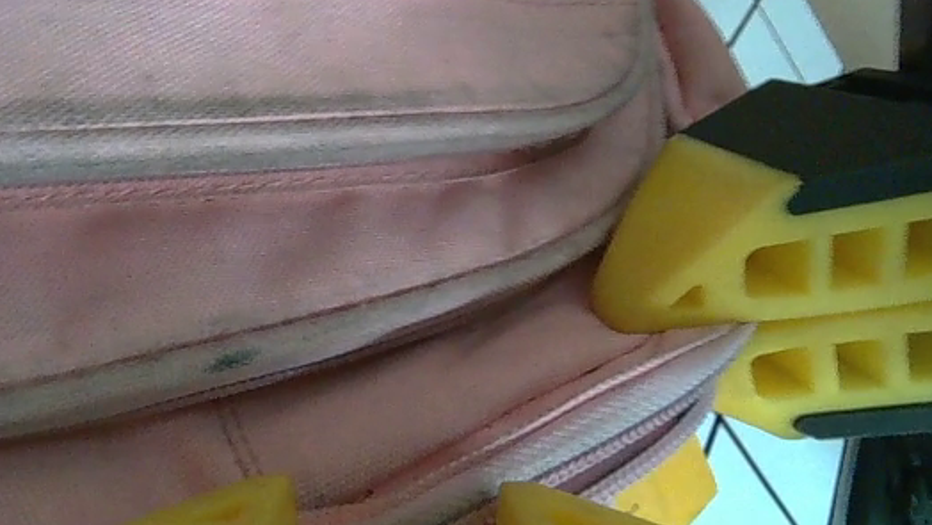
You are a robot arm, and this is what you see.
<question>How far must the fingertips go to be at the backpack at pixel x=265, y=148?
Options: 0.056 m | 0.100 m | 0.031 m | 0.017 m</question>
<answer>0.056 m</answer>
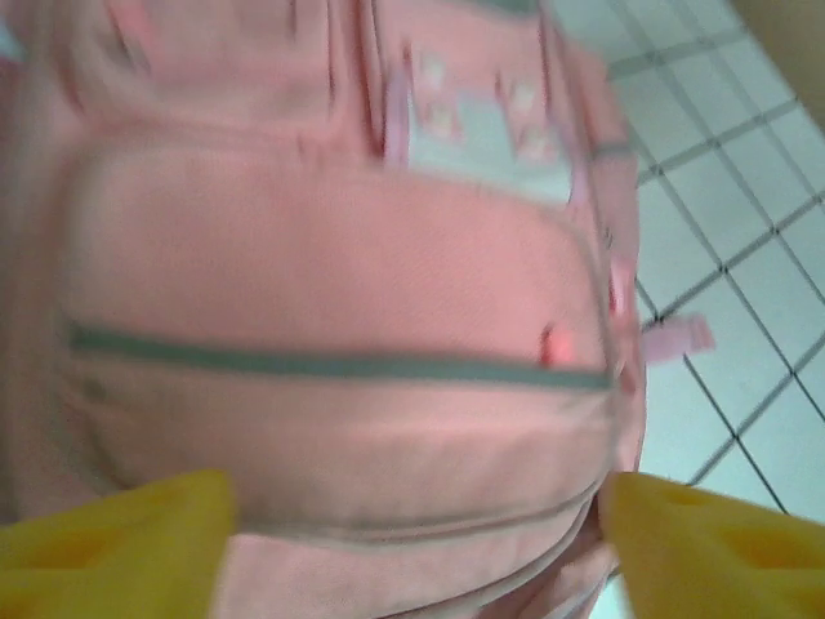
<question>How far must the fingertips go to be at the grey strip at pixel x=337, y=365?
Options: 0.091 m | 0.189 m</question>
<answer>0.091 m</answer>
